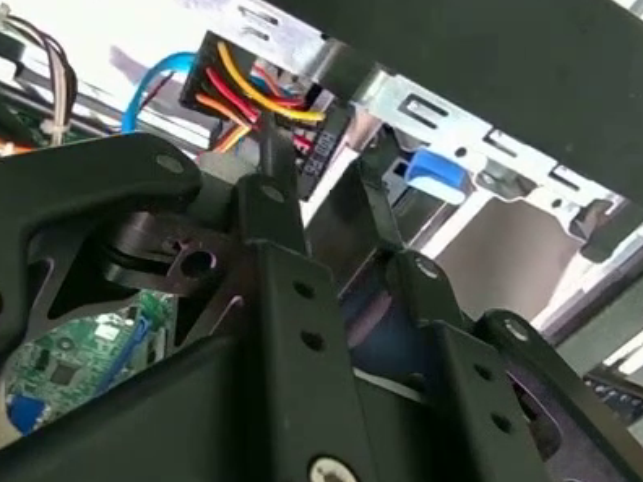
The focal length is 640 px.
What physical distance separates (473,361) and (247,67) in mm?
98

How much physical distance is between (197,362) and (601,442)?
6.6cm

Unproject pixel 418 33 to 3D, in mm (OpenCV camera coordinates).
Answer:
(21, -45, 138)

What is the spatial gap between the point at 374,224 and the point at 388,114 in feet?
0.09

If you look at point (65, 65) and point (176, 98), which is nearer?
point (65, 65)

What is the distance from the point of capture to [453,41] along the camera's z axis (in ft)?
0.46

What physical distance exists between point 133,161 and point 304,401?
5.2cm

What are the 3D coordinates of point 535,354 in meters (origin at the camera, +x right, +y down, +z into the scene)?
(0.040, 0.021, 0.125)

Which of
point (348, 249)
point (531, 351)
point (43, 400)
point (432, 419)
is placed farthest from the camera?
point (43, 400)

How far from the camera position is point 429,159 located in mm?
177

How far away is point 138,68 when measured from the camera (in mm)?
314

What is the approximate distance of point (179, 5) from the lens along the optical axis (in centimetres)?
13.2

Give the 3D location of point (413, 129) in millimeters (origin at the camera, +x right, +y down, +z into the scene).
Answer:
(22, -27, 157)

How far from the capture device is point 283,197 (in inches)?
4.86

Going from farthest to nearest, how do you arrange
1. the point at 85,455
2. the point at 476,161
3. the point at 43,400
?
1. the point at 43,400
2. the point at 476,161
3. the point at 85,455

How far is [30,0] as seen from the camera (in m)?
0.29

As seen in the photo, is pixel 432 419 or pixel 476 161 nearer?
pixel 432 419

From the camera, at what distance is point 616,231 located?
0.18 metres

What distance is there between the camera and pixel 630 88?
15.1cm

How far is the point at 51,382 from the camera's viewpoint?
435 mm

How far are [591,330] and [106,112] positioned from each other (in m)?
0.25

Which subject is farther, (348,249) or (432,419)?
(348,249)

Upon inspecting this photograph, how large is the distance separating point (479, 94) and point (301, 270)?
0.243 ft
